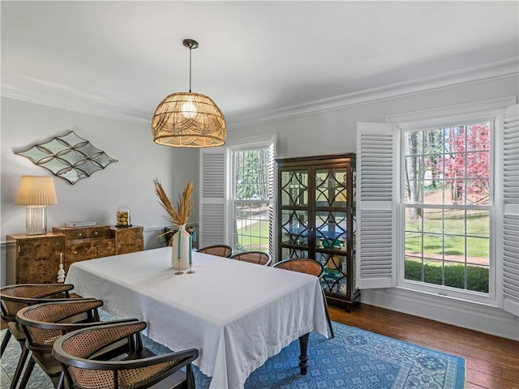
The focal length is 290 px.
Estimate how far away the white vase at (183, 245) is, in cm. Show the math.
Edges: (182, 224), (181, 271)
Actual size ≈ 39.1 cm
Size in pixels = √((182 − 181)² + (271 − 224)²) = 47 px
Distance from the camera = focal length × actual size ÷ size in pixels = 290 × 39.1 ÷ 47 = 241.3 cm
